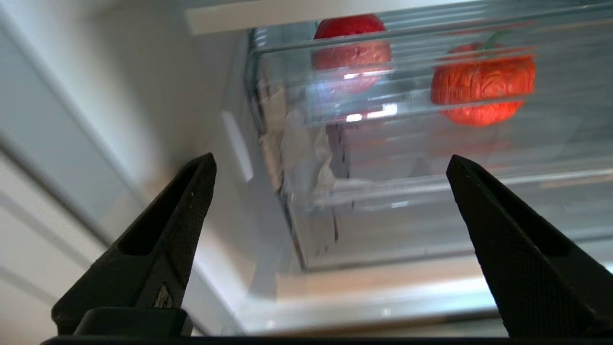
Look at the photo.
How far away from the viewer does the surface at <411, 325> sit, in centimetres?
23.2 cm

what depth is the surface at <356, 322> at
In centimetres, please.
23.1 cm

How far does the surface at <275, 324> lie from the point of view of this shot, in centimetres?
22.7 cm

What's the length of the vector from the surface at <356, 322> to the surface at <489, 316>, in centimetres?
10.1 cm

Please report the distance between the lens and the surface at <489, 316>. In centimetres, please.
23.1 cm

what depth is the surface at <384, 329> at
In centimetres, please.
23.1 cm

